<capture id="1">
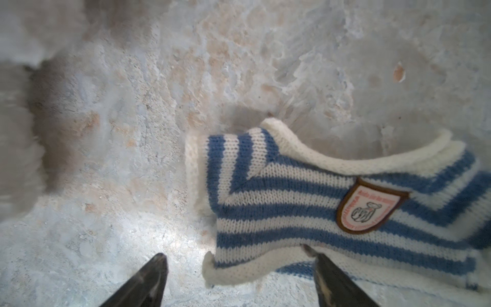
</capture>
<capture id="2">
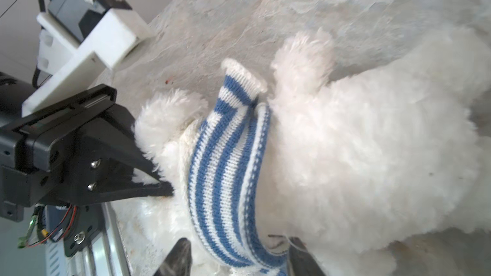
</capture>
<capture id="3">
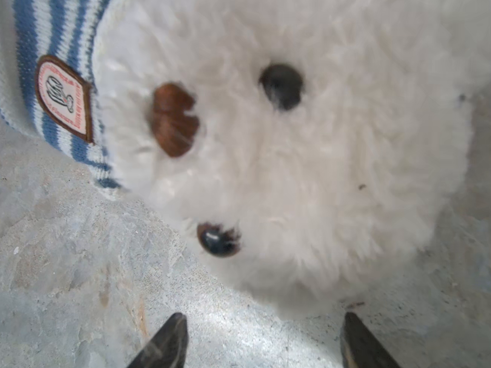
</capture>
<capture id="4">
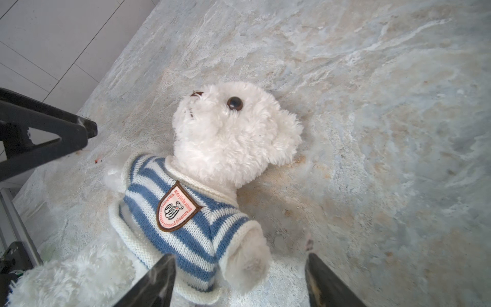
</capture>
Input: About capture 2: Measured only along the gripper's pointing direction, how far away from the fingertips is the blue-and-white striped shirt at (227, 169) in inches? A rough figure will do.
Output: The fingertips would draw level with the blue-and-white striped shirt at (227, 169) after a forward move of 2 inches.
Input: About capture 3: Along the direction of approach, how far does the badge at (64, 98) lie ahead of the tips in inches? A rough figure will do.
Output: The badge at (64, 98) lies ahead of the gripper tips, along the gripper axis, by 3 inches.
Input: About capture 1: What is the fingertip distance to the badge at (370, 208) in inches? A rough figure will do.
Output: The Euclidean distance from the gripper fingertips to the badge at (370, 208) is 3 inches.
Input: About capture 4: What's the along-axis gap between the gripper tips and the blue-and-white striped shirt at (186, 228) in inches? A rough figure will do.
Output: Looking down the gripper's axis, the fingertips are behind the blue-and-white striped shirt at (186, 228) by 2 inches.
